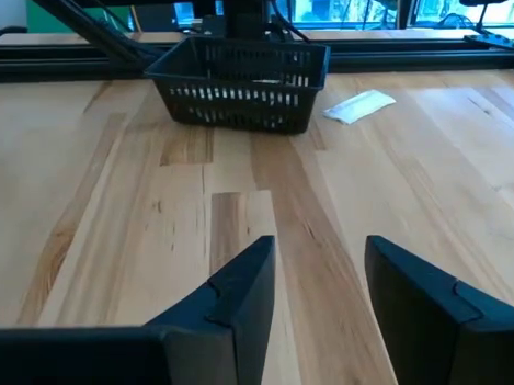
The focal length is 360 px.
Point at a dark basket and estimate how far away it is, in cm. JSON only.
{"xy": [242, 85], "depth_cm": 30.4}
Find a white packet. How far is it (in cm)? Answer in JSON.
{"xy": [370, 100], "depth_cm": 39.7}
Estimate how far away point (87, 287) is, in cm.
20.1
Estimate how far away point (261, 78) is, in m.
0.405
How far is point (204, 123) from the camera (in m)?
0.339
